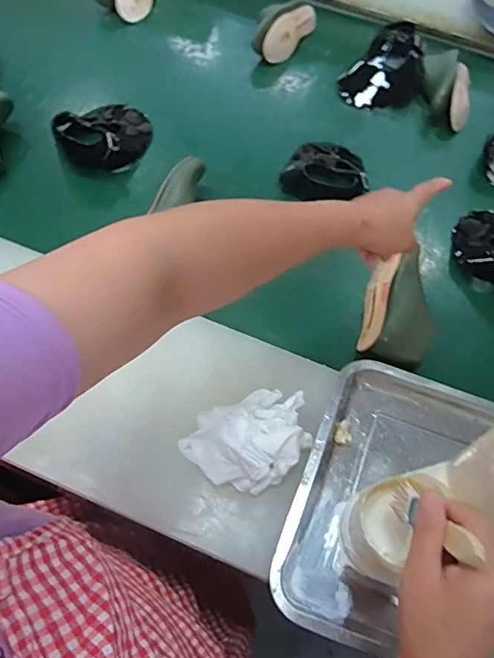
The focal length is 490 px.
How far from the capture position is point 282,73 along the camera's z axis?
1.034 meters

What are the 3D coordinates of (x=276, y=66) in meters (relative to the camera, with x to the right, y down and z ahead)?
(0.062, -0.516, 1.042)

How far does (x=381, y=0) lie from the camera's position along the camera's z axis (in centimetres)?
112.7

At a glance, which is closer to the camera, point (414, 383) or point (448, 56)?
point (414, 383)

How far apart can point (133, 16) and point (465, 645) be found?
3.996 feet

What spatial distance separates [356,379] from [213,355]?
0.171 m

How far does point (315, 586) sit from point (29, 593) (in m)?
0.272

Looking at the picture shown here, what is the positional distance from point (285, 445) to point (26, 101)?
79.1cm

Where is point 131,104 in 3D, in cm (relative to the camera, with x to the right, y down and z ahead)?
(-21.1, -41.1, 97.8)

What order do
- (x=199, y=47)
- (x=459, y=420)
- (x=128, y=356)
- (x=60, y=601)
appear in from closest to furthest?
1. (x=60, y=601)
2. (x=128, y=356)
3. (x=459, y=420)
4. (x=199, y=47)

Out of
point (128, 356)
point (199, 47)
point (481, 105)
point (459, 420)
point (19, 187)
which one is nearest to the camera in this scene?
point (128, 356)

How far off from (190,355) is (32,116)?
1.930 ft

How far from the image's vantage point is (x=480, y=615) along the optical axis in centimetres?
27.4

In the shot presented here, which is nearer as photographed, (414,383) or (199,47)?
(414,383)

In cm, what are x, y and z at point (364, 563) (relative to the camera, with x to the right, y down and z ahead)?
(11.5, 23.0, 45.1)

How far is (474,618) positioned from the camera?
0.900ft

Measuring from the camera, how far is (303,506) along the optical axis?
0.475 m

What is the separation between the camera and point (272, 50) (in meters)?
1.024

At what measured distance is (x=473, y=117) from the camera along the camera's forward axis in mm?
945

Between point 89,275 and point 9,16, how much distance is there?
1118 millimetres

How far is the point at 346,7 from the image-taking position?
1.130 meters

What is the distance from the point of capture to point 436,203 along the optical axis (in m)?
0.823

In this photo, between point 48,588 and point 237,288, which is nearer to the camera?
point 48,588
